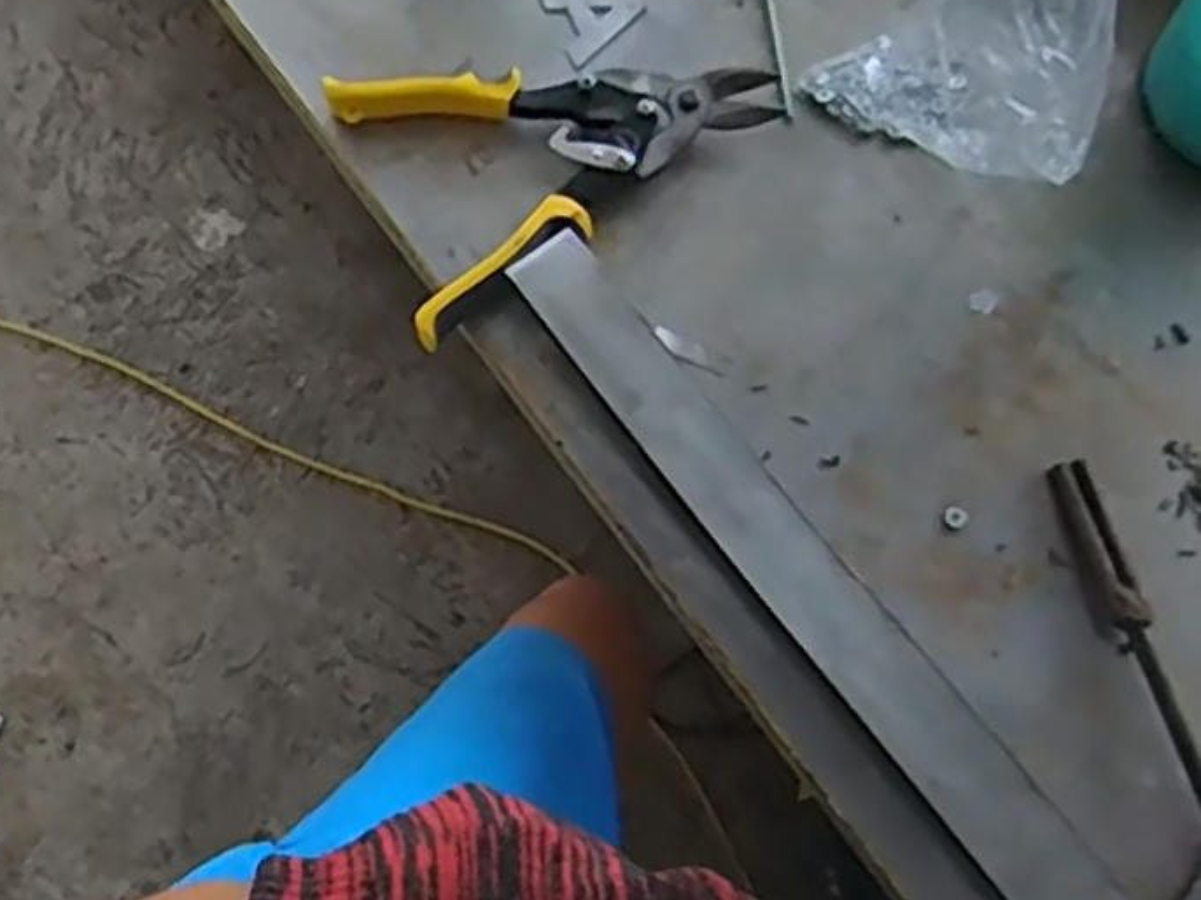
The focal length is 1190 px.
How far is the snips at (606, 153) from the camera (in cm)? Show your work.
Opposite edges: (329, 110), (788, 110)
Actual size ≈ 24.3 cm
Apparent size = 788 - 329 = 459 px
Depth = focal length · actual size / apparent size = 1190 · 24.3 / 459 = 63.0 cm
